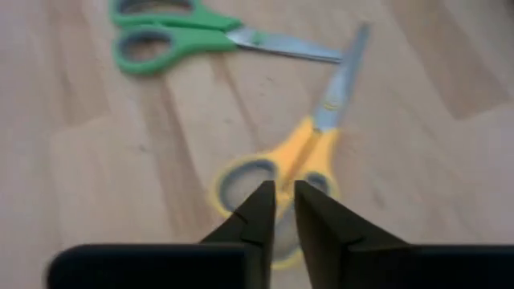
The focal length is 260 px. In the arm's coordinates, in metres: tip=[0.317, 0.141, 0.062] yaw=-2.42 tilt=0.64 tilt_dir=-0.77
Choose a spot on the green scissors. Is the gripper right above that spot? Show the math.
Green scissors: pixel (198, 30)
Where the gripper would land: (279, 201)
Gap right in the picture ≈ -0.058 m
Gap up in the picture ≈ 0.123 m
Picture right, in the arm's axes = (cos(yaw), sin(yaw)) = (cos(-2.42), sin(-2.42)) = (-0.751, -0.661)
Picture up, in the arm's axes = (-sin(yaw), cos(yaw)) = (0.661, -0.751)
Move = gap right · picture right + gap up · picture up = -0.058 · (-0.751, -0.661) + 0.123 · (0.661, -0.751) = (0.125, -0.054) m
Goal = tip + move = (0.317, 0.141) + (0.125, -0.054) = (0.442, 0.087) m
Length of the move = √(0.125² + (-0.054)²) = 0.136 m
Lined up (within 0.02 m)? 0.136 ≥ 0.02, so no
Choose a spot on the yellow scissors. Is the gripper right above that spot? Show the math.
Yellow scissors: pixel (297, 160)
Where the gripper would land: (279, 201)
Gap right in the picture ≈ 0.012 m
Gap up in the picture ≈ 0.026 m
Picture right, in the arm's axes = (cos(yaw), sin(yaw)) = (cos(-2.42), sin(-2.42)) = (-0.751, -0.661)
Picture up, in the arm's axes = (-sin(yaw), cos(yaw)) = (0.661, -0.751)
Move = gap right · picture right + gap up · picture up = 0.012 · (-0.751, -0.661) + 0.026 · (0.661, -0.751) = (0.008, -0.027) m
Goal = tip + move = (0.317, 0.141) + (0.008, -0.027) = (0.325, 0.114) m
Length of the move = √(0.008² + (-0.027)²) = 0.028 m
Lined up (within 0.02 m)? 0.028 ≥ 0.02, so no
